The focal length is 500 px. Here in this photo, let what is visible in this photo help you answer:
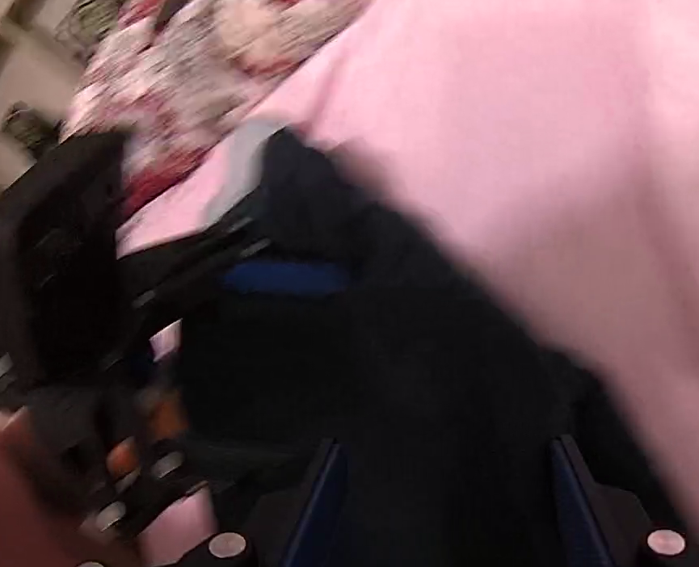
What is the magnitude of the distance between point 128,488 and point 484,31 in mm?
322

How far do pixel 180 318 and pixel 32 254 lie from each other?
0.093 m

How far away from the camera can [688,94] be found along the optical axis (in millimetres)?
173

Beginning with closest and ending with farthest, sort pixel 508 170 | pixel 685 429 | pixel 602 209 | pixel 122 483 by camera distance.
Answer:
1. pixel 685 429
2. pixel 122 483
3. pixel 602 209
4. pixel 508 170

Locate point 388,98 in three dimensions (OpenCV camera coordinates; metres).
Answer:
(0.023, -0.128, 0.327)

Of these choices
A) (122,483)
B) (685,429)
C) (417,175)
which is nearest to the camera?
(685,429)

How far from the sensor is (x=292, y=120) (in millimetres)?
403

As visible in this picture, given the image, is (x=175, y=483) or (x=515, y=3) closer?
(x=175, y=483)

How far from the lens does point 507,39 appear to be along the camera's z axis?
0.895 feet

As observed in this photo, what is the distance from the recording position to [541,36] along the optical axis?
252 millimetres

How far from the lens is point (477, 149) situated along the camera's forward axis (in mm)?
249

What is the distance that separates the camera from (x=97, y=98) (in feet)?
1.721

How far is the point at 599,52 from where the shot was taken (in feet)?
0.715

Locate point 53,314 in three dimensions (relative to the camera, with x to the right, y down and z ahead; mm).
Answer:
(-114, 9, 166)

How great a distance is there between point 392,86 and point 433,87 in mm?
41

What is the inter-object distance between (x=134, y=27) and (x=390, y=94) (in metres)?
0.428

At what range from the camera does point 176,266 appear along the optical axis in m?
0.242

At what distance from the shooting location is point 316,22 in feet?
1.325

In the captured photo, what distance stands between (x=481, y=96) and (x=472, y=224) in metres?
0.089

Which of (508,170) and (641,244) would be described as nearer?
(641,244)

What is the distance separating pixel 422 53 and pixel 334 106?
0.079 m

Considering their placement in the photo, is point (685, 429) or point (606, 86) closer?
point (685, 429)

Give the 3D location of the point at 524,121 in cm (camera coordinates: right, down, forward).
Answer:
(8.6, -8.5, 23.5)
